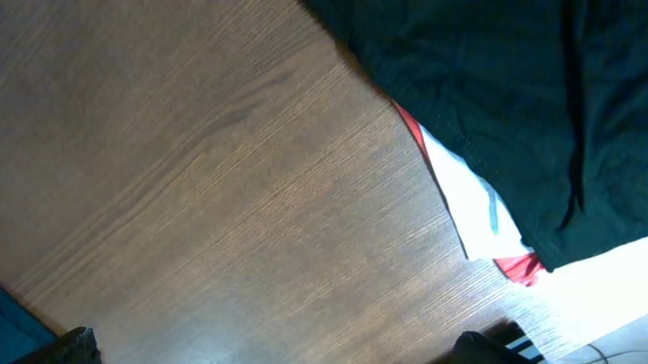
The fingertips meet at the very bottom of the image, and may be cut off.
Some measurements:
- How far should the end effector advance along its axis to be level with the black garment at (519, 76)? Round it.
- 24 cm
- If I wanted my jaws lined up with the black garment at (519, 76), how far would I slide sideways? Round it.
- 19 cm right
